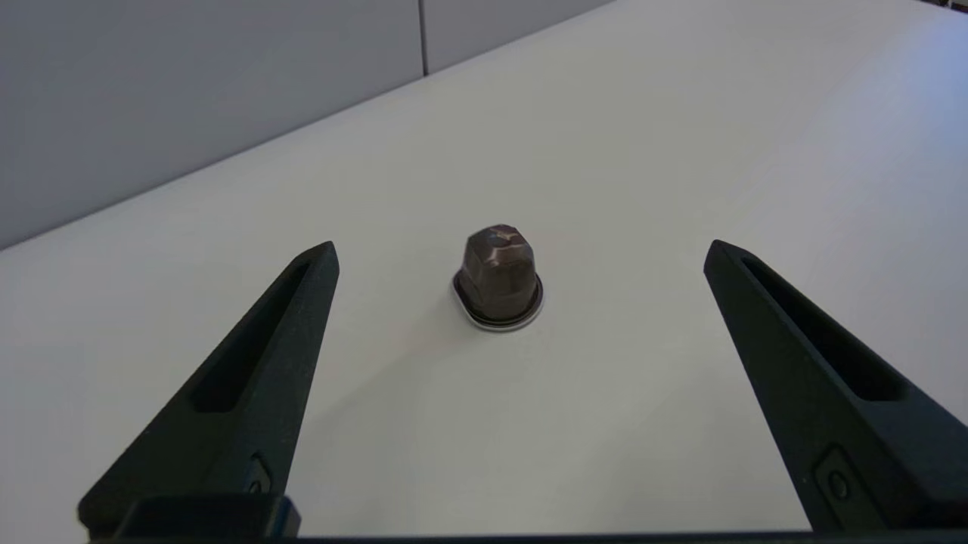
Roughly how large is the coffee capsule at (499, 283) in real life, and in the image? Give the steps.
Real size ≈ 4.0 cm
Edge pixels: (475, 233), (521, 326)
Apparent size = √((521 - 475)² + (326 - 233)²) = 104 px
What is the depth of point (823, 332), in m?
0.087
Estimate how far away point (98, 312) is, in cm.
19.5
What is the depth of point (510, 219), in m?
0.230
